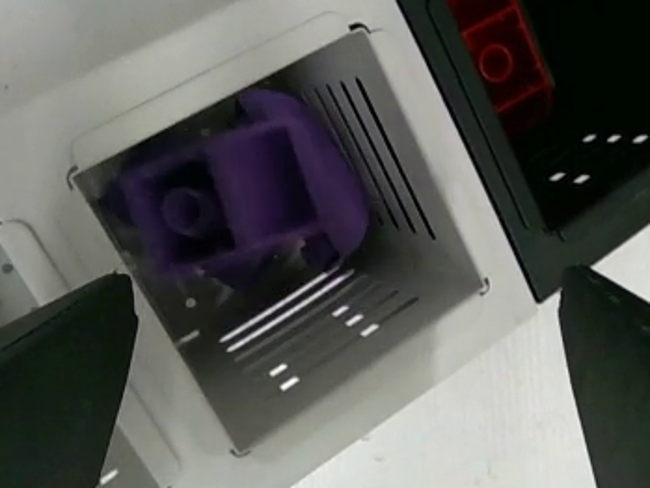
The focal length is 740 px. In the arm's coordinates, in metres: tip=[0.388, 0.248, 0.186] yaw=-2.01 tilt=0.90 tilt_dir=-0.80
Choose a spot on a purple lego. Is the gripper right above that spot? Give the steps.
Purple lego: at (233, 198)
Where the gripper would land: (261, 251)
Error right in the picture ~ -0.009 m
Error up in the picture ~ 0.016 m
Picture right, in the arm's axes = (cos(yaw), sin(yaw)) = (cos(-2.01), sin(-2.01)) = (-0.425, -0.905)
Picture up, in the arm's axes = (-sin(yaw), cos(yaw)) = (0.905, -0.425)
Move = error right * picture right + error up * picture up = -0.009 * (-0.425, -0.905) + 0.016 * (0.905, -0.425) = (0.018, 0.001) m
Target = tip + move = (0.388, 0.248) + (0.018, 0.001) = (0.406, 0.249) m
Distance to move = sqrt(0.018**2 + 0.001**2) = 0.018 m
Lined up (within 0.02 m)? 0.018 < 0.02, so yes
